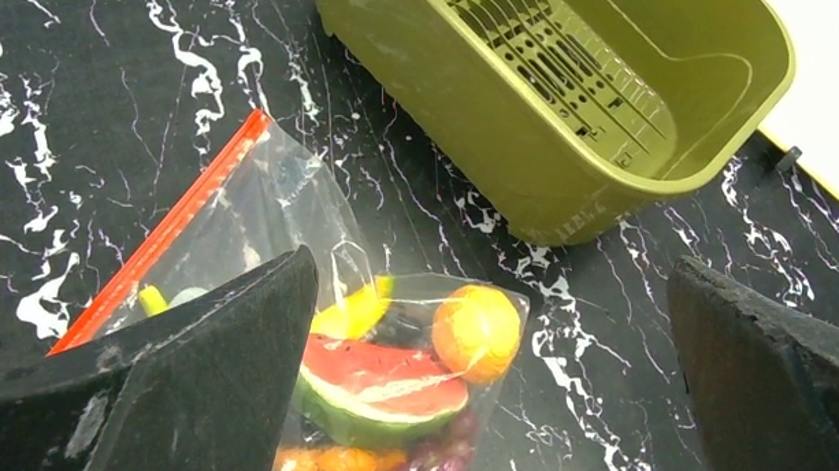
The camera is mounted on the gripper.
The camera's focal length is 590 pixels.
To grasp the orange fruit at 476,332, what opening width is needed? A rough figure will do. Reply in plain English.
Around 6 centimetres, I'd say.
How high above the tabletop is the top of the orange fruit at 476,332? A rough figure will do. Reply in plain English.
It reaches 9 centimetres.
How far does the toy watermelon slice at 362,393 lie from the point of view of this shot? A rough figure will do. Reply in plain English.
33 centimetres from the camera.
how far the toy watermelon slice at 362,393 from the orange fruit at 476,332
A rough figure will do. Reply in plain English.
Approximately 8 centimetres.
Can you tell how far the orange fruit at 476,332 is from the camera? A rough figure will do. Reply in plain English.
Its depth is about 37 centimetres.
